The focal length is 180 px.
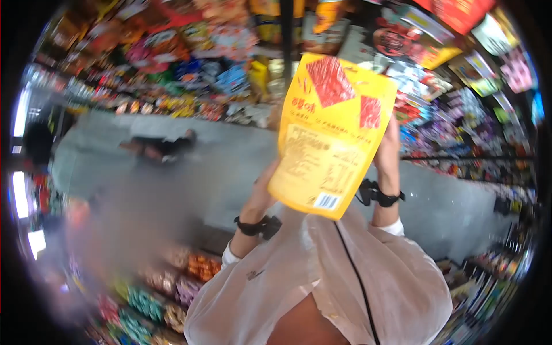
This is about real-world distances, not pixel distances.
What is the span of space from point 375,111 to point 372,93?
0.03 meters

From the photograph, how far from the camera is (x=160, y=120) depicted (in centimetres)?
152.5

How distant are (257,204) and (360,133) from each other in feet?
0.75

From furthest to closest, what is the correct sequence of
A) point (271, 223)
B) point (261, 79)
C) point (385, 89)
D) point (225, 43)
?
point (261, 79), point (225, 43), point (271, 223), point (385, 89)

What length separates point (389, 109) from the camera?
0.730ft

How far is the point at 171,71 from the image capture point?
84.3 centimetres

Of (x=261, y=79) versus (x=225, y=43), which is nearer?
(x=225, y=43)

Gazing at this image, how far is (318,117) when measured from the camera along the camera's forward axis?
0.814 feet

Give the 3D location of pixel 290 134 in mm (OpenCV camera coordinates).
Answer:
(18, -47, 278)

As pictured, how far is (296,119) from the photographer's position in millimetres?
261

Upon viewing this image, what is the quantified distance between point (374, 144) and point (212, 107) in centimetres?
148.3

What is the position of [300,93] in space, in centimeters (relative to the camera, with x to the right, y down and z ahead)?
(3.3, -10.5, 25.0)

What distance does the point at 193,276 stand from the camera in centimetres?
90.8

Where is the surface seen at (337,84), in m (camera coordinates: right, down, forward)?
(0.087, -0.116, 0.233)

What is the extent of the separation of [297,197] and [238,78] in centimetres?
75.6

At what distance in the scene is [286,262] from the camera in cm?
28.3

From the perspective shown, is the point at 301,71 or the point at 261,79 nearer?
the point at 301,71

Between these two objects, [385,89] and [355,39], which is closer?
[385,89]

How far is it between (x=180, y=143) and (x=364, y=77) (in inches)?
67.72

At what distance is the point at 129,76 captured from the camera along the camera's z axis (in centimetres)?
79.0

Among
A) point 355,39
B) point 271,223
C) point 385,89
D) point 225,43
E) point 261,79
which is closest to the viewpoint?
point 385,89

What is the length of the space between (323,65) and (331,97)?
54mm

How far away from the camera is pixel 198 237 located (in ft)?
4.18
